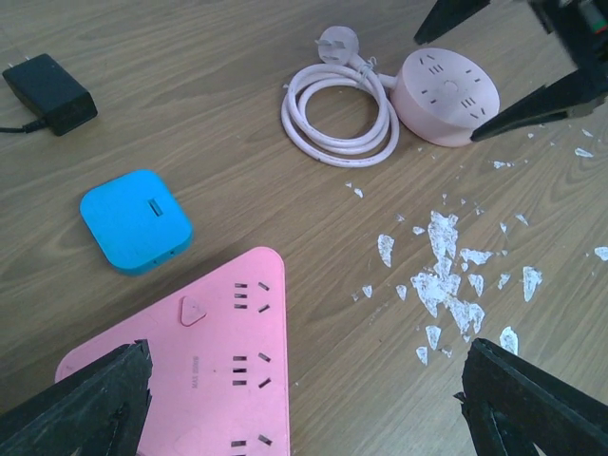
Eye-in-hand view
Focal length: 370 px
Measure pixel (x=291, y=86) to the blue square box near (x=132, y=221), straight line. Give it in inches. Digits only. 7
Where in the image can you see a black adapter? (x=47, y=90)
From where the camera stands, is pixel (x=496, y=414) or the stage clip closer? not in this picture
